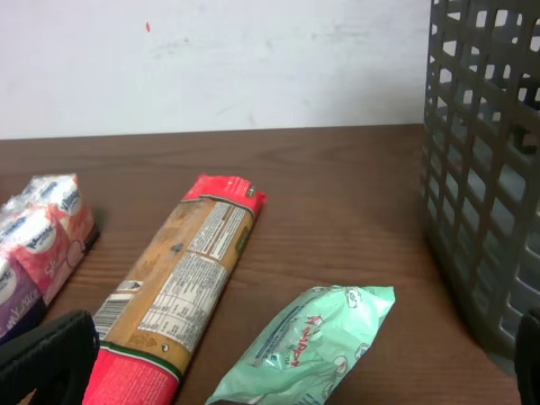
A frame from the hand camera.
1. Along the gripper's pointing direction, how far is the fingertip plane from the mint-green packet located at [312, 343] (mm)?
92 millimetres
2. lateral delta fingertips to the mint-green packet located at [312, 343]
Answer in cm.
right 2.6 centimetres
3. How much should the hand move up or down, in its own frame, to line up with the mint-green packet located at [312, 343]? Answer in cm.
down 10.4 centimetres
